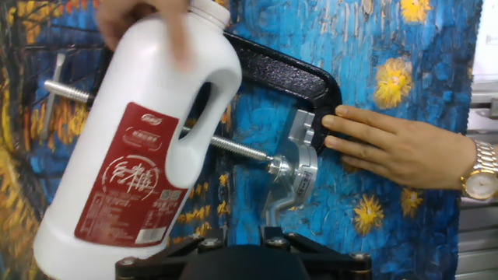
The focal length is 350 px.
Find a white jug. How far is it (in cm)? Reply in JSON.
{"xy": [133, 148], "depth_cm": 30.7}
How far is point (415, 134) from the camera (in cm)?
41.8
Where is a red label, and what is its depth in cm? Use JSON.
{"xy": [128, 179], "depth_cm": 31.4}
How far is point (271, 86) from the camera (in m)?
0.421
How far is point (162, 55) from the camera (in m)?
0.298
